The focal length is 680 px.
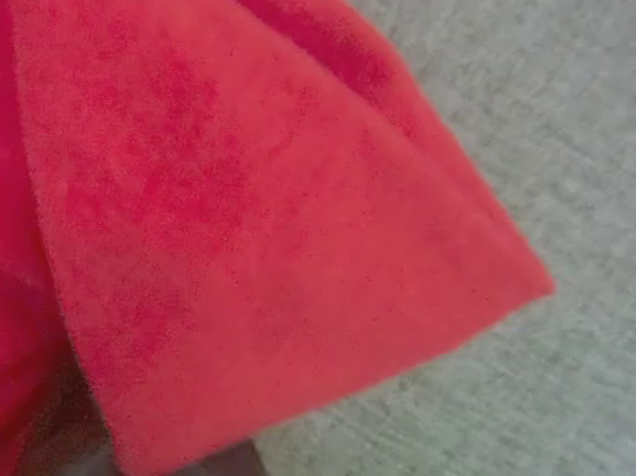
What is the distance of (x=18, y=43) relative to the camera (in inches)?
2.99

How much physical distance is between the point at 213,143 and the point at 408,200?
0.082 feet

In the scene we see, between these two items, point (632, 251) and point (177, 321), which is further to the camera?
point (632, 251)

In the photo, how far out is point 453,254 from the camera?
9.4 cm

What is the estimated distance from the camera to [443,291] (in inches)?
3.70

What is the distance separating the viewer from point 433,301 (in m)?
0.094

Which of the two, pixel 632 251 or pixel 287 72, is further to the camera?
pixel 632 251

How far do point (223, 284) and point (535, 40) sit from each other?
52 millimetres

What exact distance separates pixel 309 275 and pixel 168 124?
0.025 metres

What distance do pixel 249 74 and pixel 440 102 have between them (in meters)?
0.028

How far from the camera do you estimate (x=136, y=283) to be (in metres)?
0.080

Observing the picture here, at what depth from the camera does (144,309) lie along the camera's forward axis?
3.11 inches

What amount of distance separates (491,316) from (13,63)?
70mm

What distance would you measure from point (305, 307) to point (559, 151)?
0.133 feet

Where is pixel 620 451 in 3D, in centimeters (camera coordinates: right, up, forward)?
(4.1, -3.0, 10.8)

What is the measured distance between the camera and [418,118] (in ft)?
0.308

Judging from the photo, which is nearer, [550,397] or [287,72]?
[287,72]

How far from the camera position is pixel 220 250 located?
8.3cm

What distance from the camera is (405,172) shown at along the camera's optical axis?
0.090 meters

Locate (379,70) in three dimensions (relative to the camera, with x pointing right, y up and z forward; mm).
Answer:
(7, 21, 92)

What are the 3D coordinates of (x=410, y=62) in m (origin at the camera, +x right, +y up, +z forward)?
(0.011, 0.023, 0.096)
